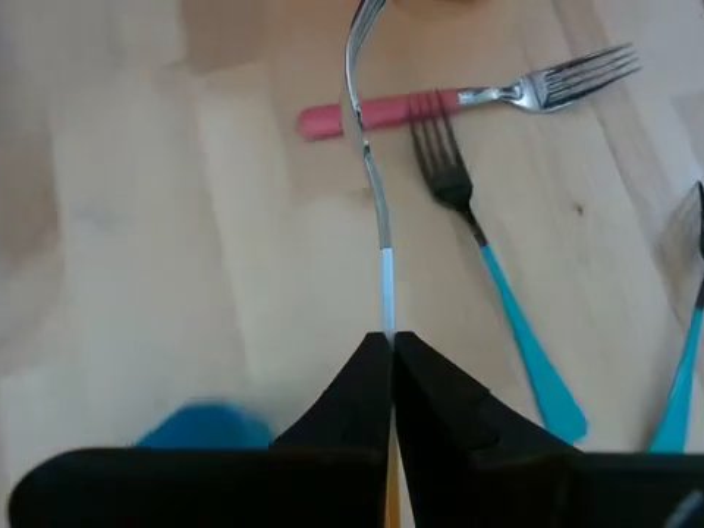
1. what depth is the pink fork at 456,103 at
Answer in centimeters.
Roughly 28 centimeters
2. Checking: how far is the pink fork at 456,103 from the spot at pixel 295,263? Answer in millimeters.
Roughly 134 millimeters
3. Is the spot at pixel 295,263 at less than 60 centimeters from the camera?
Yes
